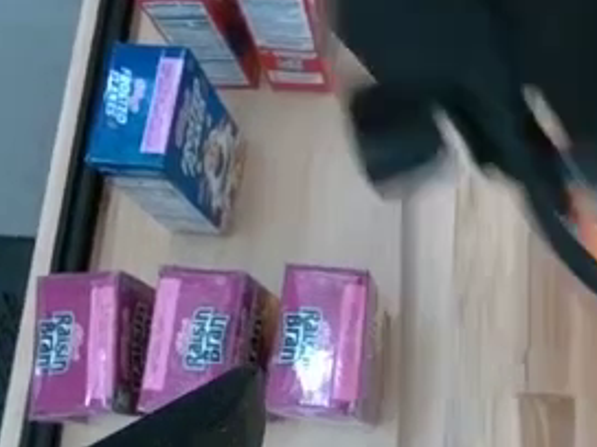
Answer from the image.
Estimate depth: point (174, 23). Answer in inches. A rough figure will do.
About 18 inches.
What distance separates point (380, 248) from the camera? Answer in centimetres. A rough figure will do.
I'd say 50 centimetres.
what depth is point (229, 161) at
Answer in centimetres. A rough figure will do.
Looks like 50 centimetres.
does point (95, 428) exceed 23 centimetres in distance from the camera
Yes
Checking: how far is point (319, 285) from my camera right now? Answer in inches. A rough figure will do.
Looks like 14 inches.
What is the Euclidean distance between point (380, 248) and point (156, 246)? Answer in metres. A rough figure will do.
They're about 0.16 metres apart.
